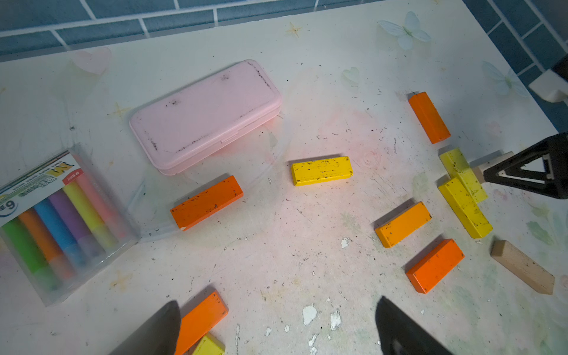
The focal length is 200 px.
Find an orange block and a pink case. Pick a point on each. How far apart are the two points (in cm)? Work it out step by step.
Orange block: at (225, 193), depth ≈ 26.2 cm
Pink case: at (188, 124), depth ≈ 26.1 cm
Difference in the image plane ≈ 9.7 cm
Depth difference = 26.2 - 26.1 = 0.1 cm
Total distance = √(difference in the image plane² + depth difference²) = √(9.7² + 0.1²) = 9.7 cm
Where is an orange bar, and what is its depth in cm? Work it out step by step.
Location: (435, 127)
Edges: (416, 94), (442, 140)
Apparent size = √((442 - 416)² + (140 - 94)²) = 53 px
Actual size ≈ 8.8 cm
Depth = focal length × actual size / apparent size = 200 × 8.8 / 53 = 33.2 cm
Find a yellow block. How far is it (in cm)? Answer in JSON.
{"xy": [462, 203], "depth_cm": 30.8}
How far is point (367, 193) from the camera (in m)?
0.31
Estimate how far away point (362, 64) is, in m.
0.37
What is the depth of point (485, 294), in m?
0.29
